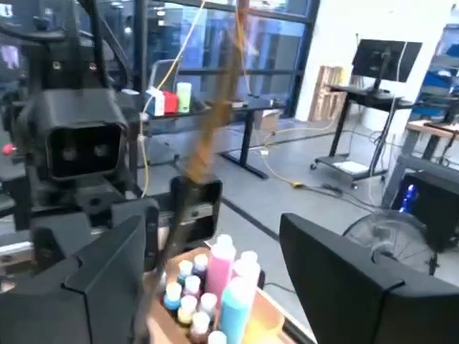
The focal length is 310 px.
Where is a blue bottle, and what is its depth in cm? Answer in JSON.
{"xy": [236, 299], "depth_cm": 50.5}
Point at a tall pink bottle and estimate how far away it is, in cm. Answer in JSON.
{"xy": [224, 249], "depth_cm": 61.3}
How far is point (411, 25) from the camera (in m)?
3.823
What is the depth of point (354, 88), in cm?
308.0
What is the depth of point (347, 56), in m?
4.672
